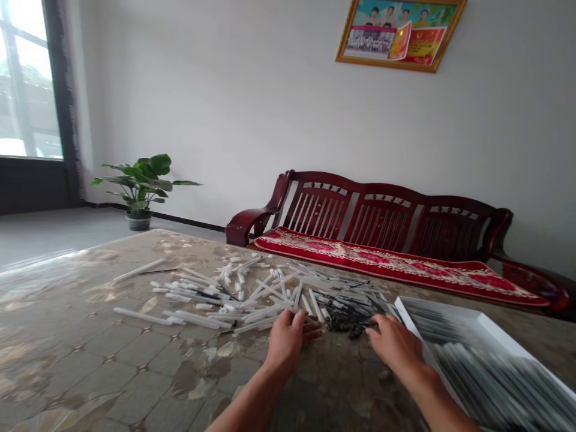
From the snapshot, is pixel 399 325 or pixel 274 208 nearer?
pixel 399 325

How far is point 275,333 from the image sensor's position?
342mm

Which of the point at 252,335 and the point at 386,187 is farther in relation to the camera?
the point at 386,187

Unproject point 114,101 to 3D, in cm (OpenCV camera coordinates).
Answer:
(-139.3, -124.7, 171.7)

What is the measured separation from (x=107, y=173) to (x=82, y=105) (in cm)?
76.3

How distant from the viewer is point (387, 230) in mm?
1388

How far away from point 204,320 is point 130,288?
219 millimetres

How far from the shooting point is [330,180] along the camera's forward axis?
4.737 ft

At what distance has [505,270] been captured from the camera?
108.4 centimetres

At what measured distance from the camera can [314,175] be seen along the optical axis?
4.768 feet

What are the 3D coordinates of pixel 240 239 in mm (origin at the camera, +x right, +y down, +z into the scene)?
(-242, 159, 1039)

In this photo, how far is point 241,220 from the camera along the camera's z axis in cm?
105.0

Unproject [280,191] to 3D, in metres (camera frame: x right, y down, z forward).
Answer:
(-0.051, -0.265, 1.524)

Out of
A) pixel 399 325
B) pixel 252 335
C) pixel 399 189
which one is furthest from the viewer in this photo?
pixel 399 189

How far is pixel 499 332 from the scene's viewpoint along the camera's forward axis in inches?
16.73

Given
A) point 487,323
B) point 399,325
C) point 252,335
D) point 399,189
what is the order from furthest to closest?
1. point 399,189
2. point 487,323
3. point 252,335
4. point 399,325

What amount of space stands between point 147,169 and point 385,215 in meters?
2.030

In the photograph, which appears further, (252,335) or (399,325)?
(252,335)

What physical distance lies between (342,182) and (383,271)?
877 millimetres

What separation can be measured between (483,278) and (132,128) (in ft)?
10.295

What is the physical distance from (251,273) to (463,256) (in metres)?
1.597

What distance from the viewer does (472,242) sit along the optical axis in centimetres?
127.9

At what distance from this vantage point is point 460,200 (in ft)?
4.212
